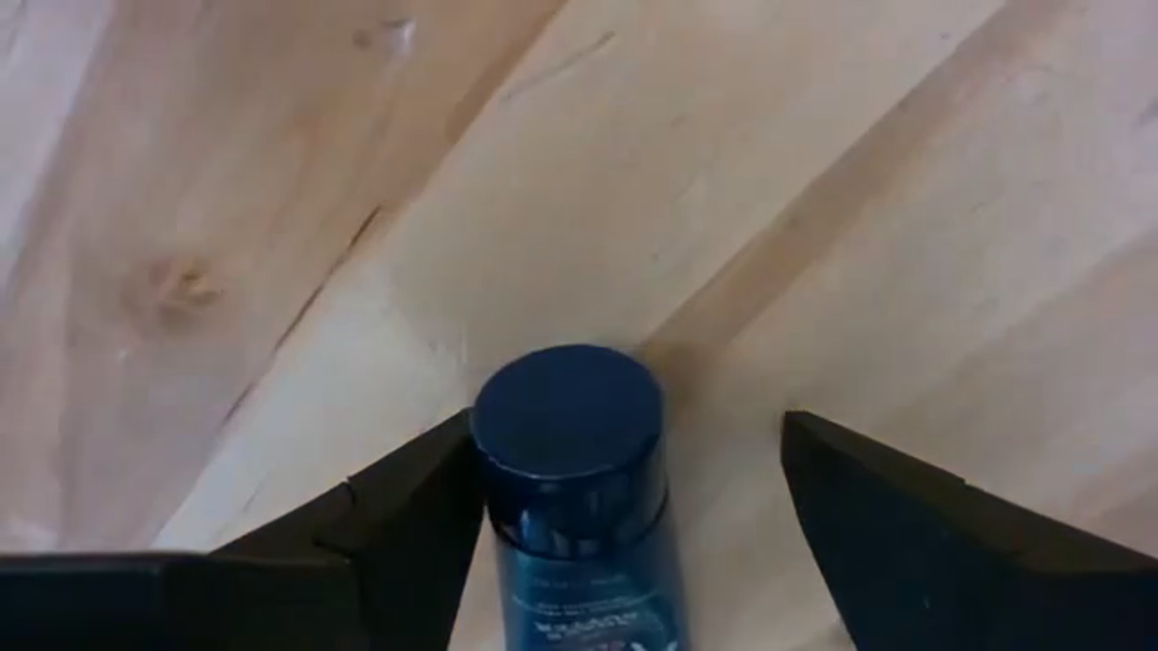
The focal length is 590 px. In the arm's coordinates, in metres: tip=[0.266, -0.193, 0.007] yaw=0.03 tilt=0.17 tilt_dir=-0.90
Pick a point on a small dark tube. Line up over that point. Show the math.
Small dark tube: pixel (578, 489)
Where the gripper would land: (638, 433)
Error right in the image ≈ -0.014 m
Error up in the image ≈ 0.008 m (measured parallel to the ground, though from here the point appears below the landing spot)
Image right, in the arm's axes = (cos(yaw), sin(yaw)) = (cos(0.03), sin(0.03)) = (1.000, 0.030)
Image up, in the arm's axes = (-sin(yaw), cos(yaw)) = (-0.030, 1.000)
Move = error right × image right + error up × image up = -0.014 × (1.000, 0.030) + 0.008 × (-0.030, 1.000) = (-0.014, 0.008) m
Goal = tip + move = (0.266, -0.193) + (-0.014, 0.008) = (0.252, -0.185) m
Distance to move = √((-0.014)² + 0.008²) = 0.016 m
Already lined up (within 0.02 m)? 0.016 < 0.02, so yes
